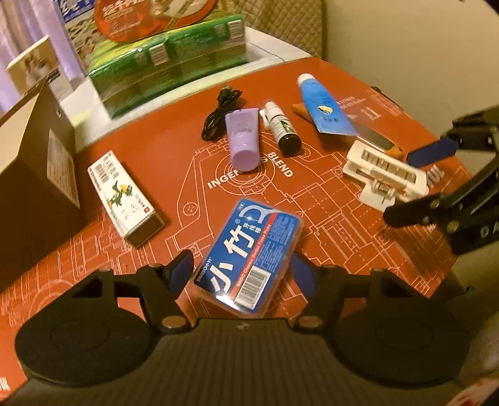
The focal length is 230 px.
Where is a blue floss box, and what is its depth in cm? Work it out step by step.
Pixel: (243, 268)
Endpoints: (216, 239), (284, 274)
Span in pixels = √((284 - 216)² + (274 - 239)²) = 76 px
True span ≈ 4.9 cm
Distance = focal length · true span / span in pixels = 230 · 4.9 / 76 = 14.8 cm
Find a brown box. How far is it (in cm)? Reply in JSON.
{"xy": [49, 138], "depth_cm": 20.4}
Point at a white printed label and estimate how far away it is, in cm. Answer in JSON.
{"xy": [59, 161], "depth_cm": 21.6}
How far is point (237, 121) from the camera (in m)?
0.258
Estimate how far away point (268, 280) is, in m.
0.133
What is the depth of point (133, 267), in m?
0.191
